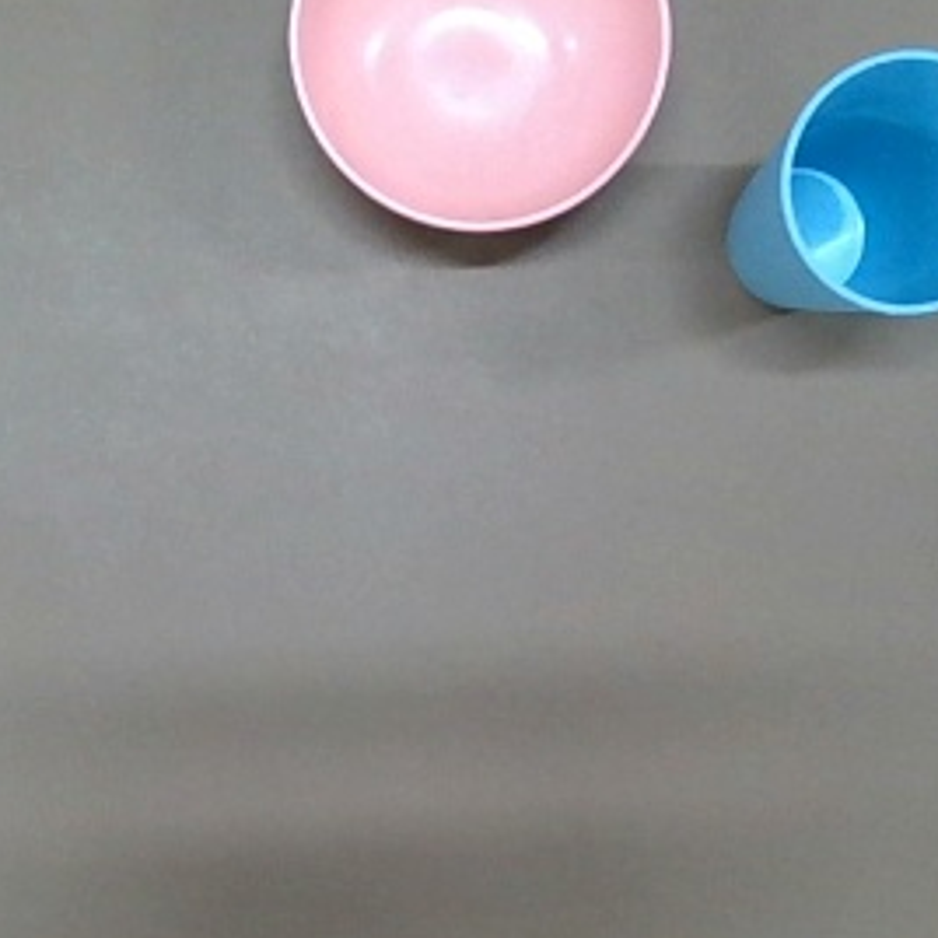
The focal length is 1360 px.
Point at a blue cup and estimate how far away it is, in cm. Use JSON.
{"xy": [894, 201], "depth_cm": 50.4}
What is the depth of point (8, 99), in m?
0.531
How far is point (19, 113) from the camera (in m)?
0.531
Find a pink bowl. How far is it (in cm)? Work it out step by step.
Position in the image: (481, 19)
Endpoints: (292, 36), (670, 36)
Apparent span = 670 − 292 = 378 px
True span ≈ 13.6 cm
Distance from the camera = focal length × true span ÷ apparent span = 1360 × 13.6 ÷ 378 = 48.9 cm
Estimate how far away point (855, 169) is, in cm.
51.1
